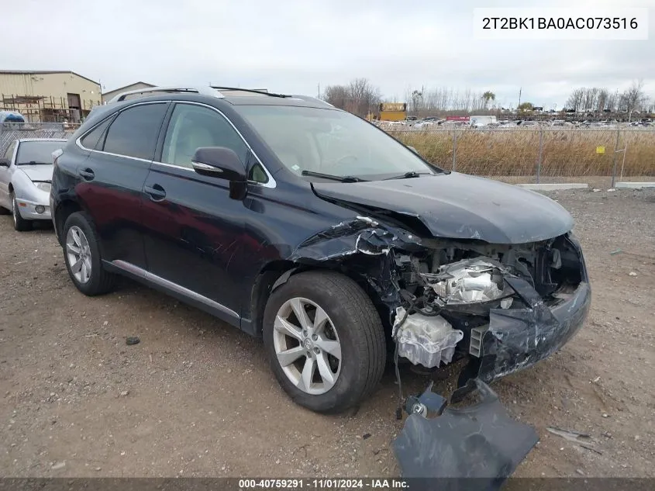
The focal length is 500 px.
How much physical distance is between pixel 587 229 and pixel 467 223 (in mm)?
6453

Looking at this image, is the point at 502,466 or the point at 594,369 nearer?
the point at 502,466

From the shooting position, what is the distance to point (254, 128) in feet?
11.1

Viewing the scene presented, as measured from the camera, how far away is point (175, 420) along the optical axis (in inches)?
117

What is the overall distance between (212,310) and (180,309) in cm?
122

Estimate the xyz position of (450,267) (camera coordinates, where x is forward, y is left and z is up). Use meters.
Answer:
(2.70, -0.67, -0.12)

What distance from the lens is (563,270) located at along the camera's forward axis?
11.2 ft

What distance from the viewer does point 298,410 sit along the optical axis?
10.0 feet

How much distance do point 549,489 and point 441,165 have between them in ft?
48.0

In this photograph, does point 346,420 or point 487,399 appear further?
point 346,420

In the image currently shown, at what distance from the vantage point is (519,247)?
2975mm

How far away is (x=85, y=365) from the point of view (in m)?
3.60

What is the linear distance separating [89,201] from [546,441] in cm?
405

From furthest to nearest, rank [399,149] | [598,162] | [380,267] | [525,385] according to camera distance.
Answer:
[598,162], [399,149], [525,385], [380,267]

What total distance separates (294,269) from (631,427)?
7.20ft

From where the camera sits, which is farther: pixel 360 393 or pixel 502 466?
pixel 360 393

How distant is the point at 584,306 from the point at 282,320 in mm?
1845

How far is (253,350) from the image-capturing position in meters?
3.85

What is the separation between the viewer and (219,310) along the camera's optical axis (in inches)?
136

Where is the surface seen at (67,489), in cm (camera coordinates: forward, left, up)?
(243, 127, -119)

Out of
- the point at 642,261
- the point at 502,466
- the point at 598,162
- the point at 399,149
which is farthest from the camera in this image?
the point at 598,162

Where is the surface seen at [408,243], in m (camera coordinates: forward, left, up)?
(2.66, -0.44, 0.01)

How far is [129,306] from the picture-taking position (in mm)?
4691
